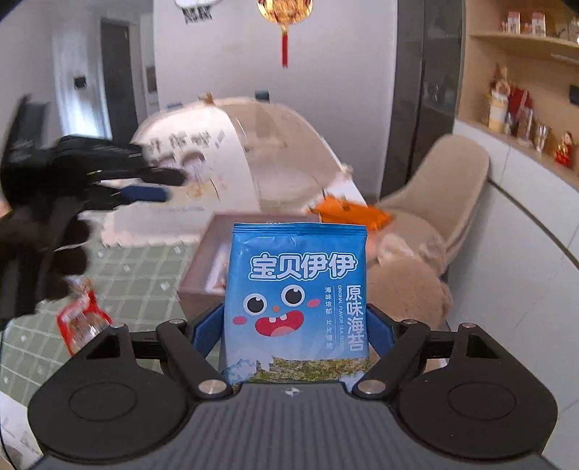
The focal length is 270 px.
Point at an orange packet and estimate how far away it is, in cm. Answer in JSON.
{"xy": [351, 213], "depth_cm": 45.4}
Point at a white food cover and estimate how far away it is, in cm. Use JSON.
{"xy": [232, 152], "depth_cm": 52.4}
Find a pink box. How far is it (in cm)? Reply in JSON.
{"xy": [203, 260], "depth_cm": 43.0}
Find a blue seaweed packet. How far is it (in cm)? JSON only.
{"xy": [297, 289], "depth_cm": 12.5}
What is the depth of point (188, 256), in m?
0.489
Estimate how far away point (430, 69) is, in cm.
120.8
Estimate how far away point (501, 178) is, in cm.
82.6
